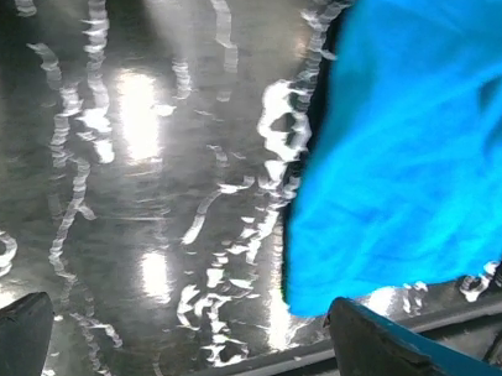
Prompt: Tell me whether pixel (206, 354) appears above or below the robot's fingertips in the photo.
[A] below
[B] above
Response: A

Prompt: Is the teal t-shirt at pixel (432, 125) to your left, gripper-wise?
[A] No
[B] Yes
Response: A

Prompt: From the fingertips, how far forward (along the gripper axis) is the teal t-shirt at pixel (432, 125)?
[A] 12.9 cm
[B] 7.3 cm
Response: A

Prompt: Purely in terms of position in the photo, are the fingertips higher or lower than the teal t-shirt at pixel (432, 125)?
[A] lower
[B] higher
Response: A

